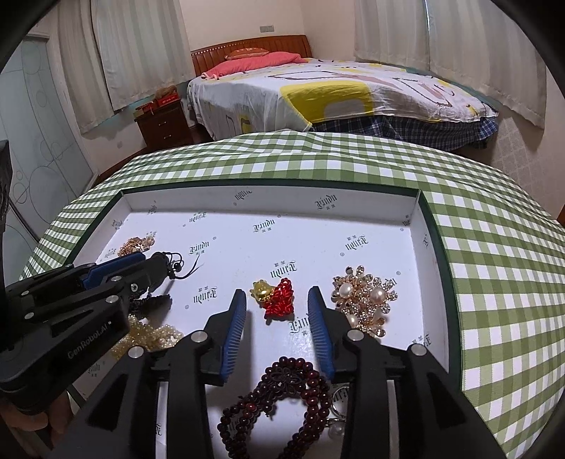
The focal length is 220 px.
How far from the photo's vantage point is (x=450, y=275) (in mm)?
89

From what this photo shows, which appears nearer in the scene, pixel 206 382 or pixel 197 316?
pixel 206 382

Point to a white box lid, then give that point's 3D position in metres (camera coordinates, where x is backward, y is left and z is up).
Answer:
(268,198), at (-0.184, 0.006, 0.038)

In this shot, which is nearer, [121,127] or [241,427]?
[241,427]

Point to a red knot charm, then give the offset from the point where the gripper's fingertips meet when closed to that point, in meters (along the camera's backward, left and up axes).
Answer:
(281, 298), offset (0.002, -0.002, 0.002)

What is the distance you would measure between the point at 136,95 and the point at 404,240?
2.446 m

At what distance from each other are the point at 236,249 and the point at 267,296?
0.056m

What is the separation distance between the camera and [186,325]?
0.437 feet

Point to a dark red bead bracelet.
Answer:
[279,395]

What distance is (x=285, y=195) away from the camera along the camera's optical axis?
177mm

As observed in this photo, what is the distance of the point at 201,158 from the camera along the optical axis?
0.961ft

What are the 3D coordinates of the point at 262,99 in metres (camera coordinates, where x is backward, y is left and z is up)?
(-0.396, 0.028, 0.310)

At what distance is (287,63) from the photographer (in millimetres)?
1494

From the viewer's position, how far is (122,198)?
0.228m

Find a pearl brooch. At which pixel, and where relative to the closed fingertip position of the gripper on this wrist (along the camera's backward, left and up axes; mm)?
(367, 300), offset (17, -51, 3)

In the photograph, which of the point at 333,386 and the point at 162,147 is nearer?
the point at 333,386

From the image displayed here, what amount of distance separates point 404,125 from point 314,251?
0.559m

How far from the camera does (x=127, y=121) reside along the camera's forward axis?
63.85 inches

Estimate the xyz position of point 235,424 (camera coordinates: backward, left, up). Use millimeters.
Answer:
(-85, 22, -99)

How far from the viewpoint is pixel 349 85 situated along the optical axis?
35.6 cm

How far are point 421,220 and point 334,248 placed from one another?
0.072m
